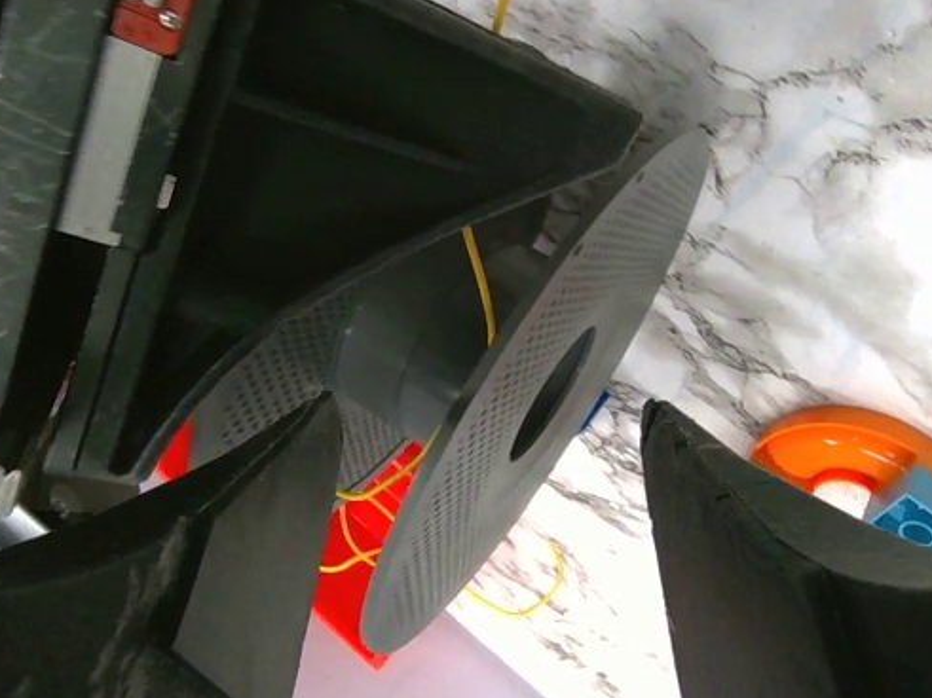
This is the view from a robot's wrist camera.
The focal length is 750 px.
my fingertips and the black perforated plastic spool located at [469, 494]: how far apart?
0.06 m

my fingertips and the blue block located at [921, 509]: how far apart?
0.21 m

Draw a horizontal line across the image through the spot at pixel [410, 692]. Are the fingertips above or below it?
above

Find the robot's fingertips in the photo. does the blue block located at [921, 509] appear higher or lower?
lower

